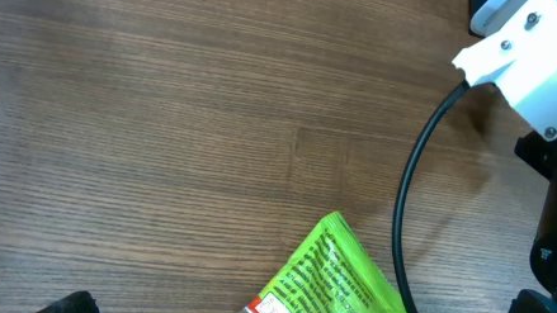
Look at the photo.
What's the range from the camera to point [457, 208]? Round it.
29 cm

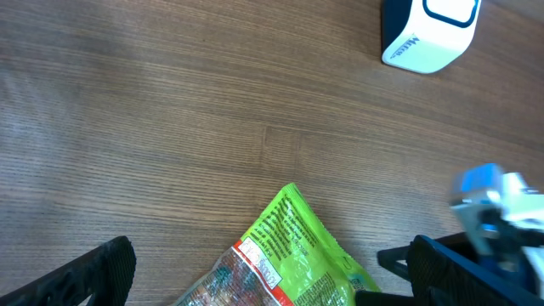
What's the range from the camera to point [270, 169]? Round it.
26 cm

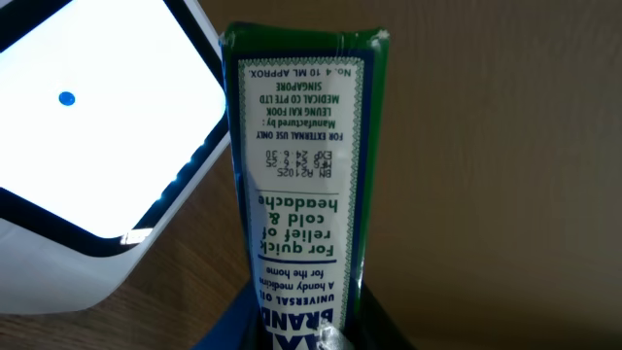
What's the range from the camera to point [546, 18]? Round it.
15 cm

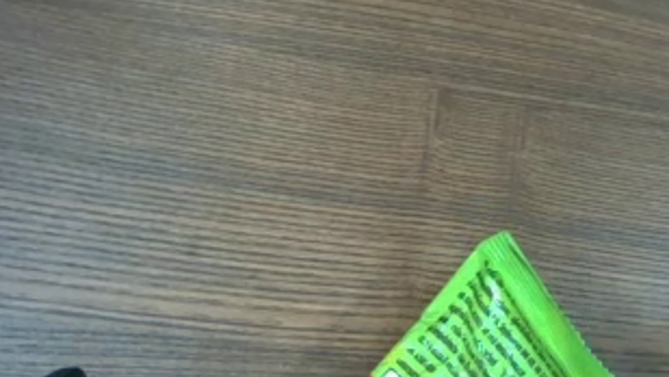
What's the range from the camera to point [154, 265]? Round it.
24 cm

